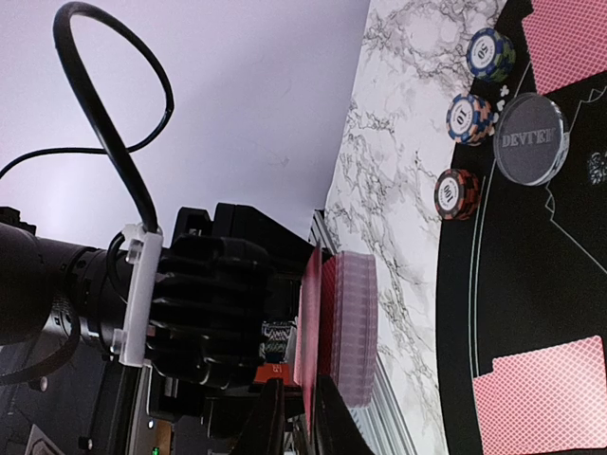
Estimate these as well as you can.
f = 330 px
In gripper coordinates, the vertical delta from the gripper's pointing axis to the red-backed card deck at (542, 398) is 66 millimetres down.
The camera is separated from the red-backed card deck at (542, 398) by 138 millimetres.
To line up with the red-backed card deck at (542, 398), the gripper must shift right.
